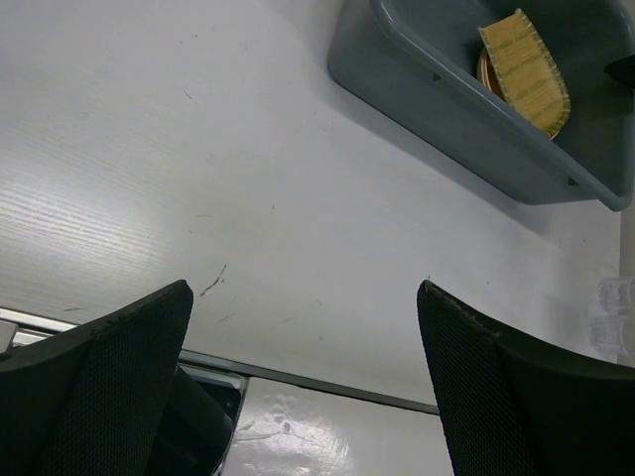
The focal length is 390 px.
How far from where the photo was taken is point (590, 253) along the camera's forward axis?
774 millimetres

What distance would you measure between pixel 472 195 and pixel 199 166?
41.9 cm

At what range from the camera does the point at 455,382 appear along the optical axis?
0.105 metres

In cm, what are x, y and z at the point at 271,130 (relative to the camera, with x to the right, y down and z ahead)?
(-5.3, -12.7, 44.4)

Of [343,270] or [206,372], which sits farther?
[343,270]

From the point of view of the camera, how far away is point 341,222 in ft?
1.565

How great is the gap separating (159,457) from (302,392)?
0.689 feet

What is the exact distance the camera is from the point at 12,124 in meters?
0.322

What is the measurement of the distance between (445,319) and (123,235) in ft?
1.061

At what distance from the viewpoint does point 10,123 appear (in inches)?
12.64

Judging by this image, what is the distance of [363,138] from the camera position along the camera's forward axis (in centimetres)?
51.1

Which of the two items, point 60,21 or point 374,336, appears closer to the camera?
point 60,21

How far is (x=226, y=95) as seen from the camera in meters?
0.422

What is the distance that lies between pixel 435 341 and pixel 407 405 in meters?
0.415

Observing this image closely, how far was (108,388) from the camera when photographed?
3.52 inches

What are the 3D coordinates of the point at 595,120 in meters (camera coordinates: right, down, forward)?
(0.469, -0.204, 0.649)

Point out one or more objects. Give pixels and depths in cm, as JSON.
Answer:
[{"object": "metal strip", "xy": [328, 387], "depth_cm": 43.9}, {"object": "bin", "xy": [446, 98], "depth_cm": 44.8}]
